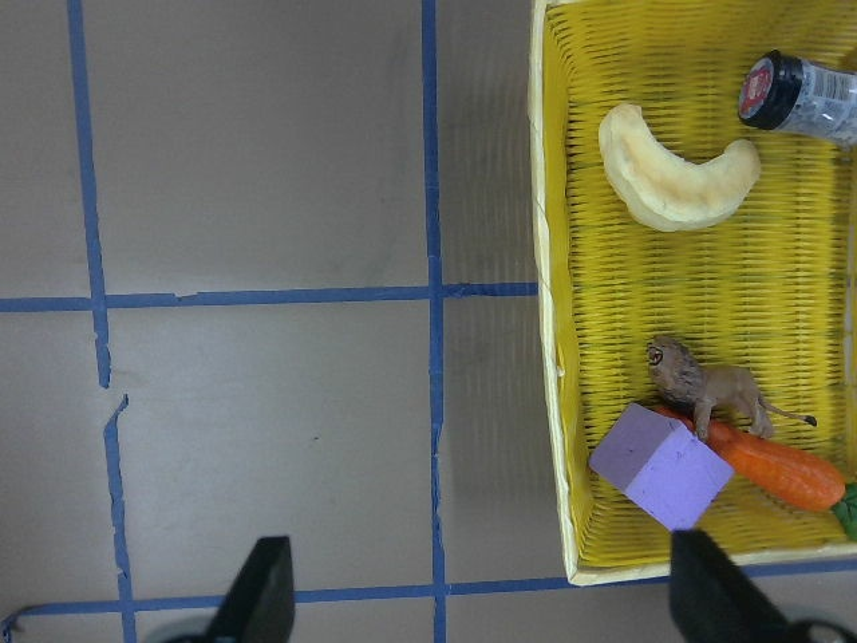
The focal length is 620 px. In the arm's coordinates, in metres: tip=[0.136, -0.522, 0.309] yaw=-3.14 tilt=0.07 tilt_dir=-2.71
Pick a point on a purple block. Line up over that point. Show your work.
Purple block: pixel (650, 456)
Going straight down, the gripper lands at: (424, 371)
Error right in the image: about 0.145 m
Error up in the image: about -0.051 m
Image right, in the arm's axes = (cos(yaw), sin(yaw)) = (cos(-3.14), sin(-3.14)) = (-1.000, -0.002)
Image up, in the arm's axes = (-sin(yaw), cos(yaw)) = (0.002, -1.000)
Move = error right * image right + error up * image up = 0.145 * (-1.000, -0.002) + (-0.051) * (0.002, -1.000) = (-0.145, 0.051) m
New position = tip + move = (0.136, -0.522) + (-0.145, 0.051) = (-0.009, -0.471) m
Length of the move = sqrt((-0.145)^2 + 0.051^2) = 0.154 m
Lined up to begin with (within 0.02 m)? 0.154 >= 0.02, so no
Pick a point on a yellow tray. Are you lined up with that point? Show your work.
Yellow tray: pixel (754, 288)
Going straight down, the gripper lands at: (424, 371)
Error right in the image: about 0.247 m
Error up in the image: about 0.056 m
Image right, in the arm's axes = (cos(yaw), sin(yaw)) = (cos(-3.14), sin(-3.14)) = (-1.000, -0.002)
Image up, in the arm's axes = (-sin(yaw), cos(yaw)) = (0.002, -1.000)
Move = error right * image right + error up * image up = 0.247 * (-1.000, -0.002) + 0.056 * (0.002, -1.000) = (-0.247, -0.056) m
New position = tip + move = (0.136, -0.522) + (-0.247, -0.056) = (-0.111, -0.578) m
Length of the move = sqrt((-0.247)^2 + (-0.056)^2) = 0.253 m
Lined up (within 0.02 m)? 0.253 >= 0.02, so no
